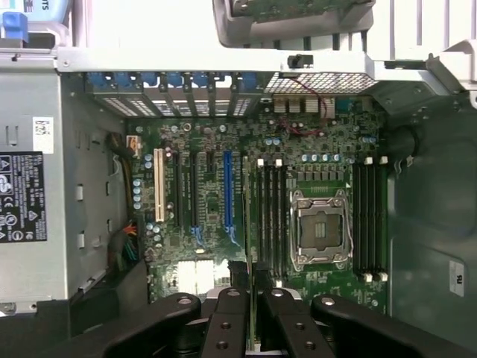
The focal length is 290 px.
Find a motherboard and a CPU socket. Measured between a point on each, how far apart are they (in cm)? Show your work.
Motherboard: pixel (279, 188), depth ≈ 36.9 cm
CPU socket: pixel (320, 233), depth ≈ 37.4 cm
Offset across the image ≈ 7.9 cm
Depth offset = 37.4 − 36.9 = 0.5 cm
Distance = √(offset across the image² + depth offset²) = √(7.9² + 0.5²) = 7.9 cm
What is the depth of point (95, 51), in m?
0.204
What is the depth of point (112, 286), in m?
0.250
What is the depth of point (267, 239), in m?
0.370
